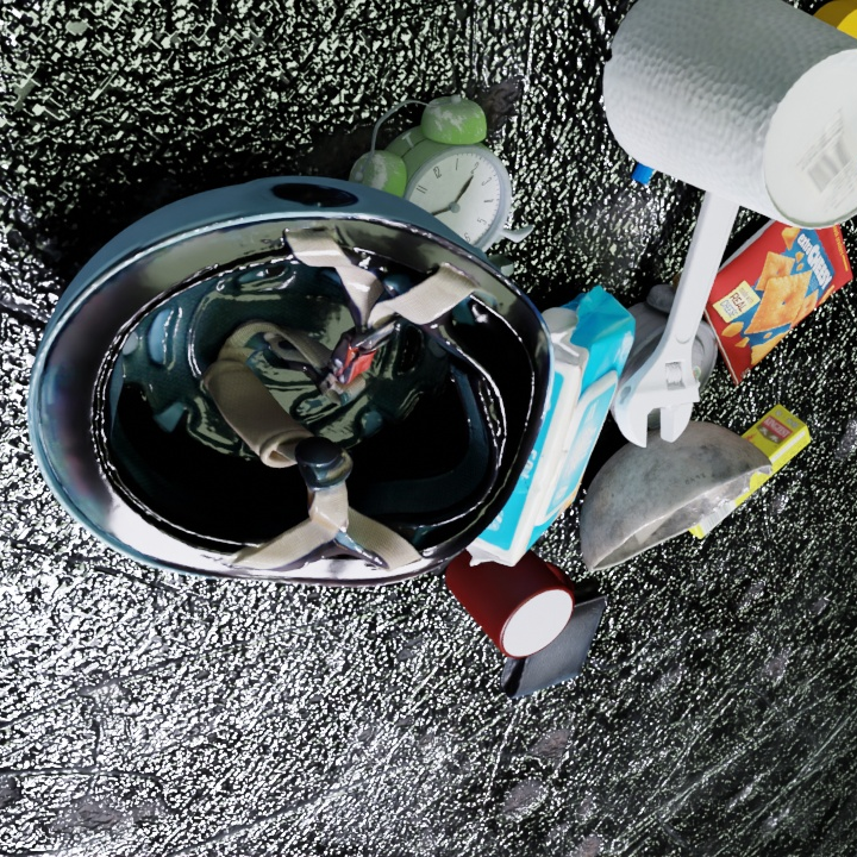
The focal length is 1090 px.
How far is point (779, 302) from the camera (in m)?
0.893
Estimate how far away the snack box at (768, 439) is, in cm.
103.8
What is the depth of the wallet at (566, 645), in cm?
102.5
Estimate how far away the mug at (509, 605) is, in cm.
90.0
